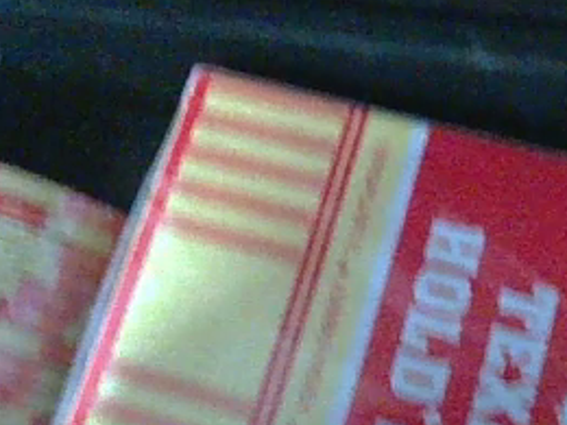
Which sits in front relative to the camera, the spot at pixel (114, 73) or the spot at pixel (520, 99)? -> spot at pixel (520, 99)
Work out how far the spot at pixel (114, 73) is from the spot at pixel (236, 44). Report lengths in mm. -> 28
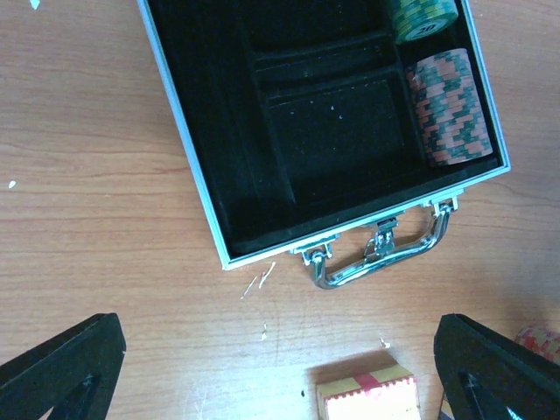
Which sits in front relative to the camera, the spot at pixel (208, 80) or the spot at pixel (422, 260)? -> spot at pixel (208, 80)
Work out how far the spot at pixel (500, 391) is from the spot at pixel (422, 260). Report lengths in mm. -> 195
